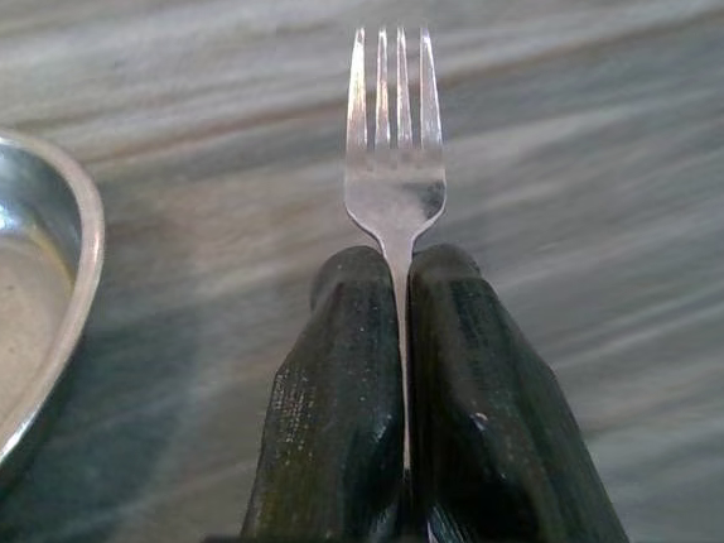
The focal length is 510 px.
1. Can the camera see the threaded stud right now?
No.
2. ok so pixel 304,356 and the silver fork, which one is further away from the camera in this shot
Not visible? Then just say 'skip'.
The silver fork.
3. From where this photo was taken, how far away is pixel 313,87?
Roughly 21.4 centimetres.
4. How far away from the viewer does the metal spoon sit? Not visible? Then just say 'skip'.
skip
